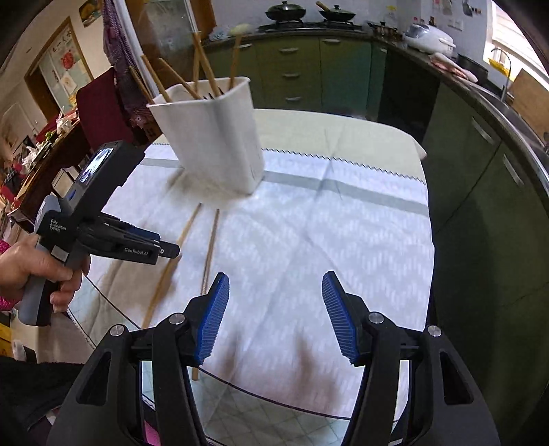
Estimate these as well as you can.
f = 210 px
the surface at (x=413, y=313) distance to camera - 18.7 centimetres.
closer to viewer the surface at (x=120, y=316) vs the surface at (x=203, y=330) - The surface at (x=203, y=330).
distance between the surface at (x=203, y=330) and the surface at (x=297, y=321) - 15.6 centimetres.
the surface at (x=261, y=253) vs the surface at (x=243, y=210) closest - The surface at (x=261, y=253).
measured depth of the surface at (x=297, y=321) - 20.8 centimetres.
